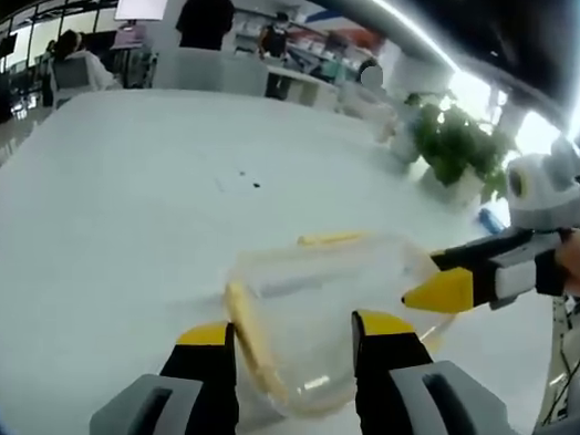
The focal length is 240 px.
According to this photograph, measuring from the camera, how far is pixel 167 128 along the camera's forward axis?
406 millimetres

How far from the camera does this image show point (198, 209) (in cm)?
26.2

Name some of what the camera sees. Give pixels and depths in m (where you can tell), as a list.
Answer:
- clear plastic container (331, 316)
- potted plant (453, 144): 0.487 m
- white table (121, 200): 0.230 m

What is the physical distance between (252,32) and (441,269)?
502.2cm

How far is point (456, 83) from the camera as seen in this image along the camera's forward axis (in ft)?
12.18

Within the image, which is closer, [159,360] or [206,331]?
[206,331]

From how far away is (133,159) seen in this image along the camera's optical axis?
29.7cm

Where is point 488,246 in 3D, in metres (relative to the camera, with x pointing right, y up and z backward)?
(0.188, -0.029, -0.163)

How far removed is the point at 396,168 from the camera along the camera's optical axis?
0.62m

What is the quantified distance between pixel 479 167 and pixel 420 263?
495 millimetres

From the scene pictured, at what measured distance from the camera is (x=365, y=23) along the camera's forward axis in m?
3.80

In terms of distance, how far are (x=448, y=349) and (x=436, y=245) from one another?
0.21m

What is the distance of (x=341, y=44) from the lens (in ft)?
10.48

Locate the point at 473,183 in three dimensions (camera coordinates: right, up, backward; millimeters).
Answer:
(490, 88, -485)

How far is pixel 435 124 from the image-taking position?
0.51 meters

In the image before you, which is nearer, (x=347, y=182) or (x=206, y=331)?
(x=206, y=331)

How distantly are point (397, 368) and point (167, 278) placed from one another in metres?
0.19

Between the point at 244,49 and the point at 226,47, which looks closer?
the point at 226,47
